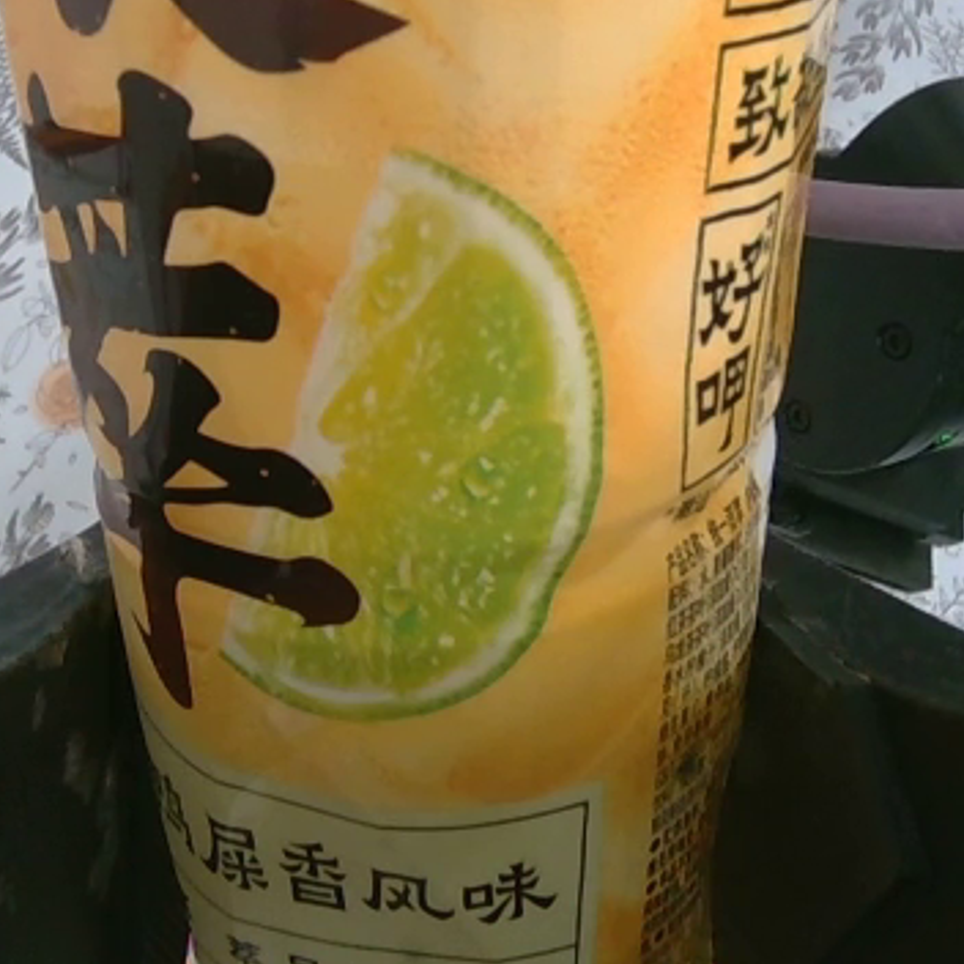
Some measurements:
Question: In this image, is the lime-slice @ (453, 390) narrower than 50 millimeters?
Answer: yes

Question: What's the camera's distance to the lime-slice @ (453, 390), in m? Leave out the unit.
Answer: 0.075

